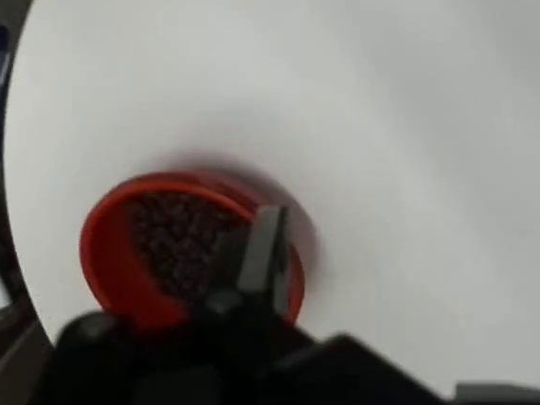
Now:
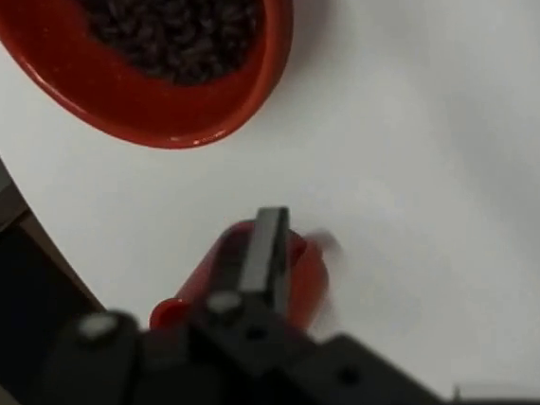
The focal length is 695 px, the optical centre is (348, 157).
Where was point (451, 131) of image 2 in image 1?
[410, 330]
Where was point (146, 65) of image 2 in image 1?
hidden
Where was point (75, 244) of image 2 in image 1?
out of view
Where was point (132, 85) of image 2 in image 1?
hidden
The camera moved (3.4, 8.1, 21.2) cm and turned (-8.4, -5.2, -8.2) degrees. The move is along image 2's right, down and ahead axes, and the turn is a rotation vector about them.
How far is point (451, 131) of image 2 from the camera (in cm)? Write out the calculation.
Same point in image 1: (410, 330)
Lens distortion: small
With the camera's turn undone = (410, 330) rotated by (8.4, 5.2, 8.2) degrees = (454, 238)
Parallax in y = 238 − 131 = 107 px
Pixels from centre = 238 − 157 = 81 px
Depth = (focal length × move down − pixels from centre × move ahead) / parallax = (695 × 8.1 − 81 × 21.2) / 107 = (5629.5 − 1717.2) / 107 = 3912.3 / 107 = 36.6 cm
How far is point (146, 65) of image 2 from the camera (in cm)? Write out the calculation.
Same point in image 1: hidden, so can't triangulate
Estimated depth ≈ 37.0 cm
